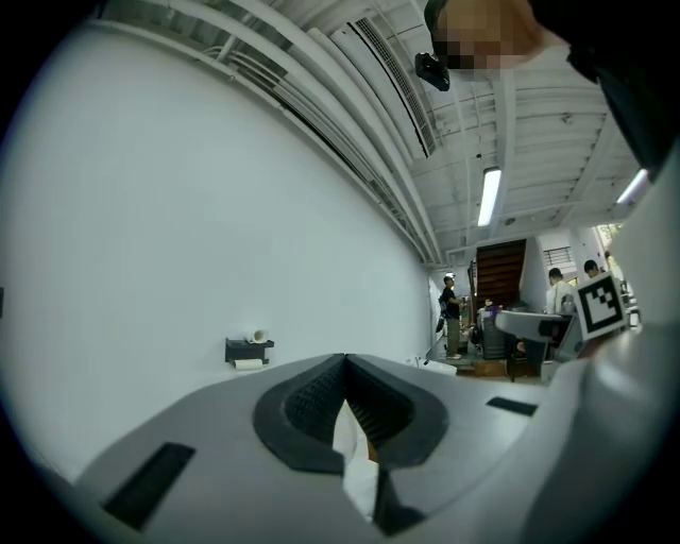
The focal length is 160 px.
> Camera distance of point (353, 260)? Round it. Tell me briefly.
About 1.3m from the camera.
> Point (408, 329) — depth? Round it. Tell me briefly.
It's roughly 2.2m from the lens.
> what depth is point (409, 206) at
Round it. Tell me briefly.
1.9m.
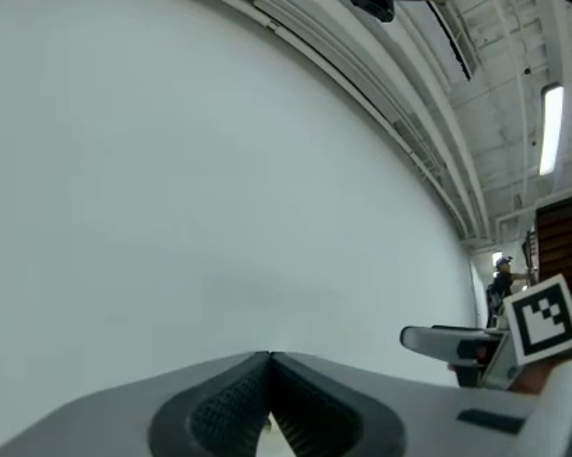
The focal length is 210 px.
> Camera distance of point (445, 213)? Round it. Tell me briefly.
About 2.4m from the camera.
> Point (435, 215) — depth? Round it. Tell me briefly.
It's roughly 1.9m from the lens.
> what depth is point (351, 247) at
Round it. Tell me briefly.
0.7m.
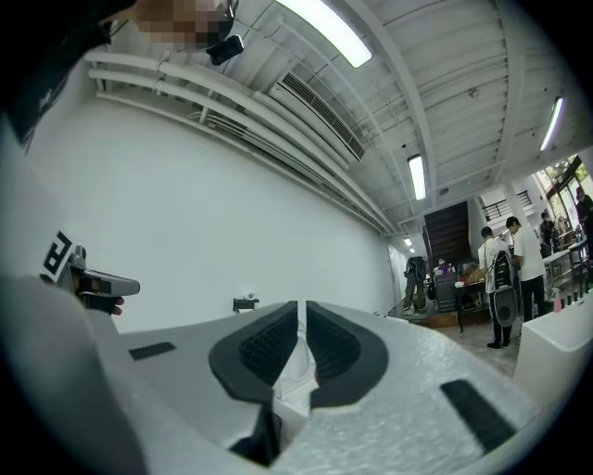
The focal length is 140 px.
> Camera distance of point (412, 160)? Round it. Tell me briefly.
About 1.3m from the camera.
> Point (357, 148) — depth? Round it. Tell me briefly.
It's roughly 1.5m from the lens.
> what depth is point (395, 139) at
Round it. Tell me briefly.
1.4m.
